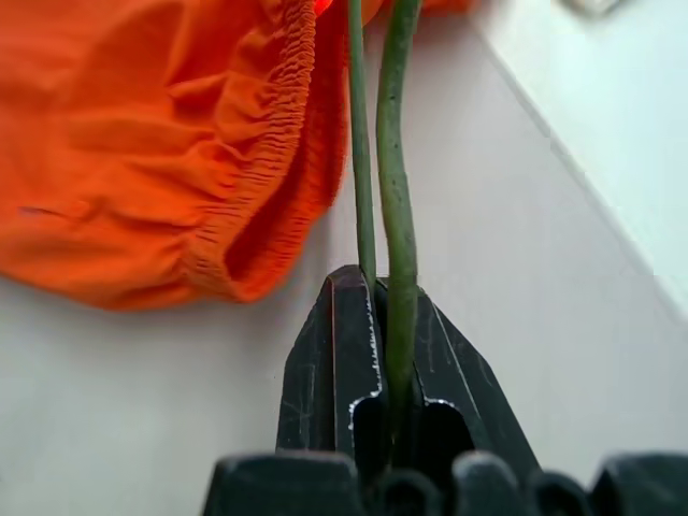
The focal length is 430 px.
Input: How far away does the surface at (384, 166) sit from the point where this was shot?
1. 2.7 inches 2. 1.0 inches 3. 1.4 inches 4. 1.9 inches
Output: 1
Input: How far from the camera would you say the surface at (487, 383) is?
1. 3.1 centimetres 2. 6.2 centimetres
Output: 2
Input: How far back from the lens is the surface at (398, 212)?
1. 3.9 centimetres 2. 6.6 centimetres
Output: 2
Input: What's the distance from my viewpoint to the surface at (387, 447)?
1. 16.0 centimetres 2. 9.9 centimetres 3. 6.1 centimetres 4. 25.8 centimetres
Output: 3
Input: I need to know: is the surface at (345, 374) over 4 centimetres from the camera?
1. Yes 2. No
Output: 1
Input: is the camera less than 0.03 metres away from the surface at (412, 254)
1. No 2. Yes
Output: 1
